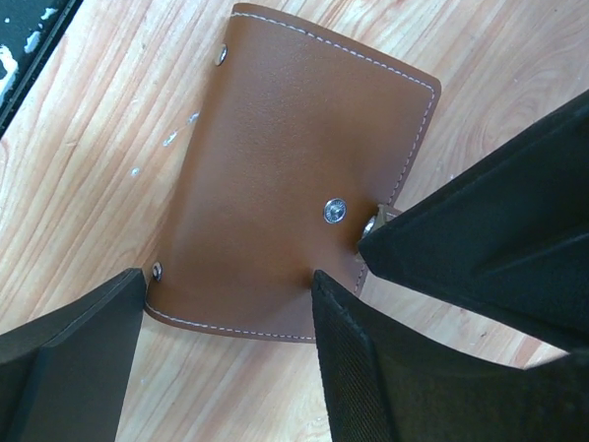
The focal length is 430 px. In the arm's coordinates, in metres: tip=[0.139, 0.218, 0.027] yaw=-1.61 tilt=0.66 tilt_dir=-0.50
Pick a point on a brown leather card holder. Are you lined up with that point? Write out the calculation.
Brown leather card holder: at (318, 107)
Spot straight below the gripper: (222, 277)
Error right in the image ≈ 0.033 m
Error up in the image ≈ 0.057 m
Image right, in the arm's axes = (cos(yaw), sin(yaw)) = (cos(-1.61), sin(-1.61)) = (-0.039, -0.999)
Image up, in the arm's axes = (-sin(yaw), cos(yaw)) = (0.999, -0.039)
Move = error right × image right + error up × image up = 0.033 × (-0.039, -0.999) + 0.057 × (0.999, -0.039) = (0.056, -0.035) m
New position = tip + move = (0.139, 0.218) + (0.056, -0.035) = (0.195, 0.183) m
Distance to move = √(0.056² + (-0.035)²) = 0.066 m
Lined up (within 0.02 m)? 0.066 ≥ 0.02, so no
